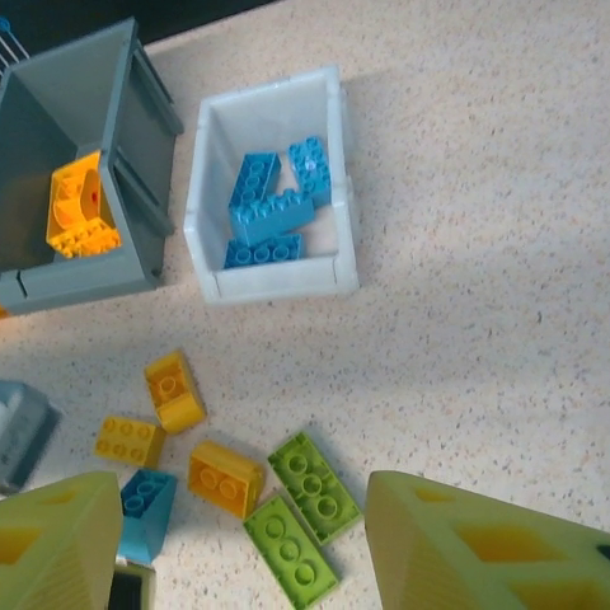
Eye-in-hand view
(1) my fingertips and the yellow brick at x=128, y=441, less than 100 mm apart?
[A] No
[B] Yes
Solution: [A]
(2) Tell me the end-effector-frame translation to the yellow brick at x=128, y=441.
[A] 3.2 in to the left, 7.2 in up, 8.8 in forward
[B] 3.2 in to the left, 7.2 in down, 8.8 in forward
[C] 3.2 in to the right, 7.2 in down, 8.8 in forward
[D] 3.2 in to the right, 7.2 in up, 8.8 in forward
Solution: [B]
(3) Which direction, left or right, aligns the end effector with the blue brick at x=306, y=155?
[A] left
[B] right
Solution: [B]
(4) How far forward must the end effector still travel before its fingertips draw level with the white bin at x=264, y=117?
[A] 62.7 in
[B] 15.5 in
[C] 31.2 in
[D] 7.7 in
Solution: [B]
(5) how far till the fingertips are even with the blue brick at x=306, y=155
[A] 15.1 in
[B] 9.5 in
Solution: [A]
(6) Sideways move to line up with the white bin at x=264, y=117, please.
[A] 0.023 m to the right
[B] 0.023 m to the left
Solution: [A]
